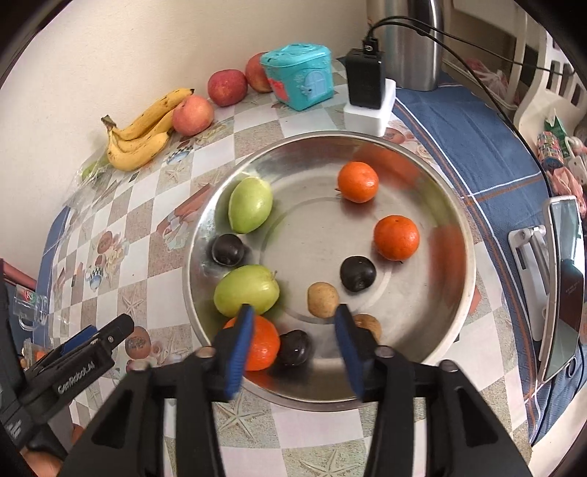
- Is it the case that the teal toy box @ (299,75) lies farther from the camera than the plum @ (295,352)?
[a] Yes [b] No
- a
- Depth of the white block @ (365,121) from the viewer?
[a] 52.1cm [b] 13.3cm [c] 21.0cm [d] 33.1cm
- c
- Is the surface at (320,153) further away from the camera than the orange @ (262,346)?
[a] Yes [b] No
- a
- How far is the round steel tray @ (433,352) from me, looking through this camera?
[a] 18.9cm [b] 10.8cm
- b
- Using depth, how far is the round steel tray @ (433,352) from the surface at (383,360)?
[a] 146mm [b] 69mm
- b
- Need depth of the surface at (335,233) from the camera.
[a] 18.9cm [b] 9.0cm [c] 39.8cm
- a
